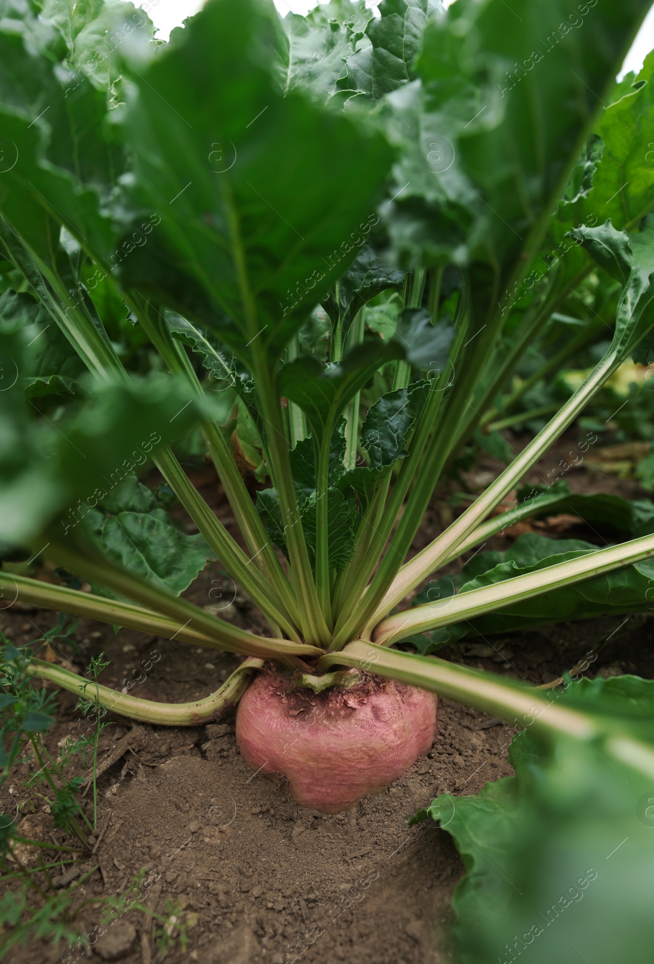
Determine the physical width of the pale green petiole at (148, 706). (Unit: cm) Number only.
1.3
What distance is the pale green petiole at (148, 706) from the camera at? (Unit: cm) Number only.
43.8
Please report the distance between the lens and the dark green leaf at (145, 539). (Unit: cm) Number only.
45.2
